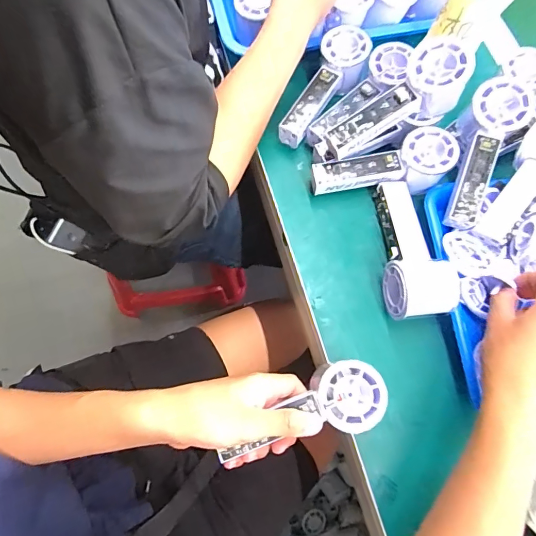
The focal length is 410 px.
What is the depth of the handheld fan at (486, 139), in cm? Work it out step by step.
Endpoints: (522, 81), (445, 225)
Actual span: about 17.3 cm
Span in the image = sqrt((522 - 445)^2 + (225 - 81)^2) = 163 px
Distance = focal length * actual span / span in the image = 410 * 17.3 / 163 = 43.5 cm
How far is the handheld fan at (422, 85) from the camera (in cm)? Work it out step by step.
Endpoints: (334, 160), (457, 41)
Actual span: about 18.0 cm
Span in the image = sqrt((457 - 334)^2 + (160 - 41)^2) = 171 px
Distance = focal length * actual span / span in the image = 410 * 18.0 / 171 = 43.2 cm
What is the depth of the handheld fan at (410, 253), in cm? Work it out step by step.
Endpoints: (403, 182), (414, 317)
Actual span: about 14.2 cm
Span in the image = sqrt((414 - 403)^2 + (317 - 182)^2) = 135 px
Distance = focal length * actual span / span in the image = 410 * 14.2 / 135 = 43.1 cm
